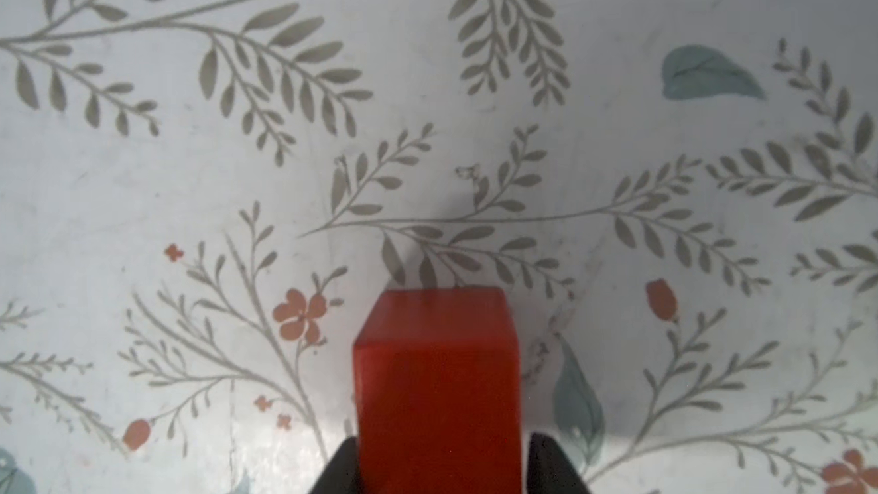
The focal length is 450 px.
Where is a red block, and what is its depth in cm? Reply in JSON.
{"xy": [435, 348], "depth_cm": 7.6}
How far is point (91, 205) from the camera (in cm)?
10.7
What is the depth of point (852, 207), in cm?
10.2
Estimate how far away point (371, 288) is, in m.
0.107
